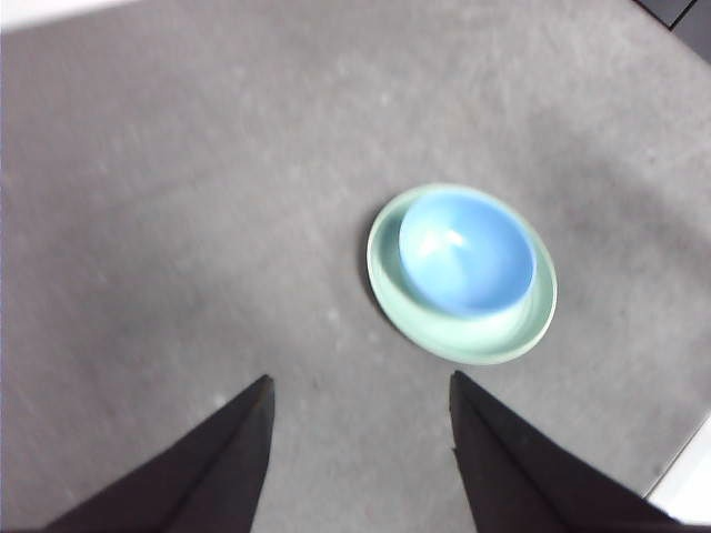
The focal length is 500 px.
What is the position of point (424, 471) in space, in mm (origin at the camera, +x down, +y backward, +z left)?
(174, -430, -52)

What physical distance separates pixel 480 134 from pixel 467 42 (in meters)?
0.173

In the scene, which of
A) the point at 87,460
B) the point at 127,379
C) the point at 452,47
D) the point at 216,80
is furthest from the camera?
the point at 452,47

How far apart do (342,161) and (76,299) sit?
11.83 inches

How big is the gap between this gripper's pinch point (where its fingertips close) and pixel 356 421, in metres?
0.331

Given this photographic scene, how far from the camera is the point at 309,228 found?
1.712ft

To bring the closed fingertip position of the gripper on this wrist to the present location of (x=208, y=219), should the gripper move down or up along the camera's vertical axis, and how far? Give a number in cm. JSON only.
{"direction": "up", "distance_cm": 7.7}

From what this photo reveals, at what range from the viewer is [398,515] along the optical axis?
0.408m

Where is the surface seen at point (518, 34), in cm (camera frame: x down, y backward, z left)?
(-34.7, -75.6, -23.0)

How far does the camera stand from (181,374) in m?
0.427

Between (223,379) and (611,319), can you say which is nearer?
(223,379)

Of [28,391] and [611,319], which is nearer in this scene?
[28,391]

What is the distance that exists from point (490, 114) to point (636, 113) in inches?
9.24

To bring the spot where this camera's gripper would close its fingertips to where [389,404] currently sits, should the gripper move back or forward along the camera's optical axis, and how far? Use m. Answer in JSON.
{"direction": "forward", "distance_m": 0.327}

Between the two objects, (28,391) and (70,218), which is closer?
(28,391)

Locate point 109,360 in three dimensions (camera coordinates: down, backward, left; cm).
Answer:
(7.8, -42.1, 21.1)

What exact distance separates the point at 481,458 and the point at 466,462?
1.2cm

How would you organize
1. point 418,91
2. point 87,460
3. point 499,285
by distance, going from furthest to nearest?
point 418,91 > point 499,285 > point 87,460

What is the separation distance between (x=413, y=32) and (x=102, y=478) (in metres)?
0.643

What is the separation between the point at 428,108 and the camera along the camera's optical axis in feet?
2.107

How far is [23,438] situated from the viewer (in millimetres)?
382

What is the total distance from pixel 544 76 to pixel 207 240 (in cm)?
53.3

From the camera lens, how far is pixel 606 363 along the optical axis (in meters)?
0.520

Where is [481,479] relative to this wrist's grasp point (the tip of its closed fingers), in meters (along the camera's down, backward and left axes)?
(0.011, 0.025, -0.022)

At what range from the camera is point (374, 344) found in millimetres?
476

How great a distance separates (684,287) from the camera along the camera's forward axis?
0.590 metres

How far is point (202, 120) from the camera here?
557mm
